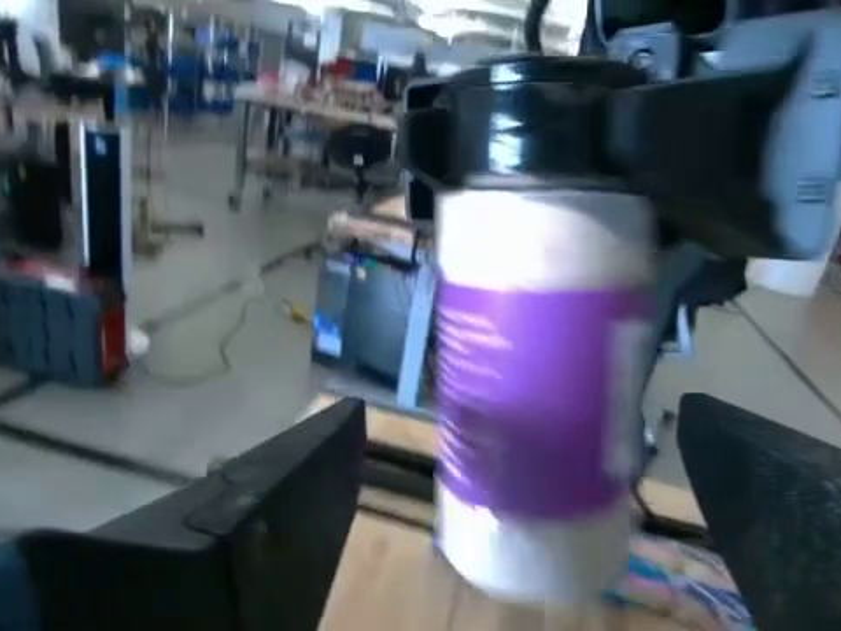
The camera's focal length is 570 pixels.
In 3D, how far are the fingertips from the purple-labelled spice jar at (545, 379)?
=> I'd put it at 11 millimetres.
